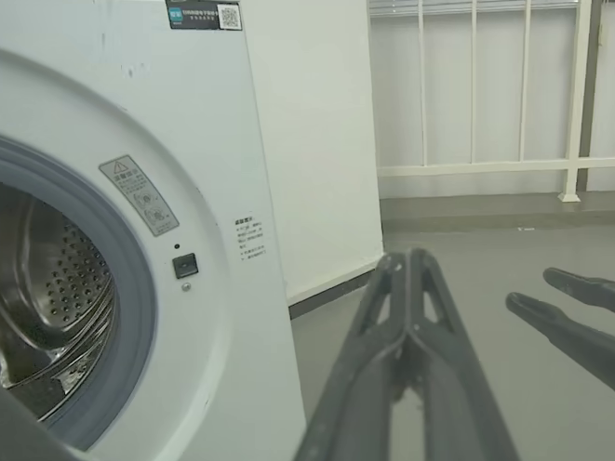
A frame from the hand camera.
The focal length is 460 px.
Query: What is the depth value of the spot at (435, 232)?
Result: 1.76 m
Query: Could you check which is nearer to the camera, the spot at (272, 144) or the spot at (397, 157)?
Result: the spot at (272, 144)
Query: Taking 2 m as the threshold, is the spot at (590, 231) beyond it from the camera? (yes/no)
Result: no
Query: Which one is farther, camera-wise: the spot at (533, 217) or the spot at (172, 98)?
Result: the spot at (533, 217)
